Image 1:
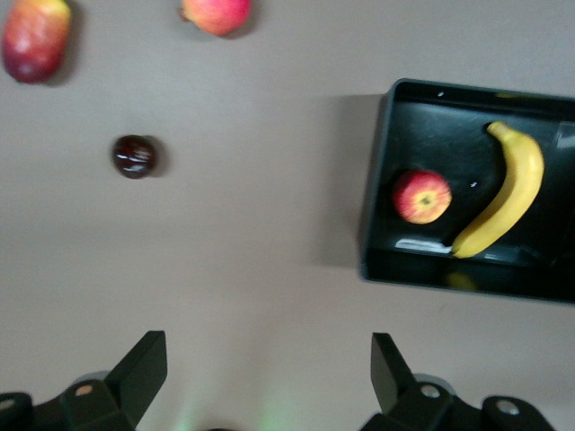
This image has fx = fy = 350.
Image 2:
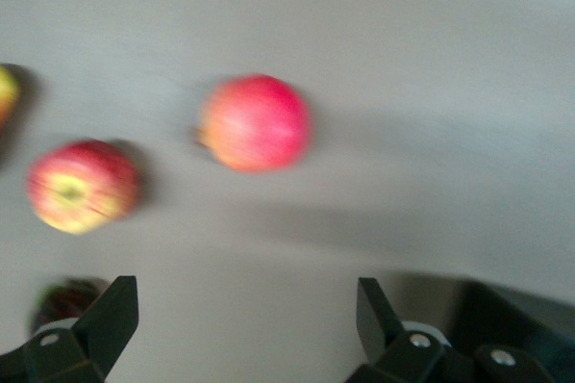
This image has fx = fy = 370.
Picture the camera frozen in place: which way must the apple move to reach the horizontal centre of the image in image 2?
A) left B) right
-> B
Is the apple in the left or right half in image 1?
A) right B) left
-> A
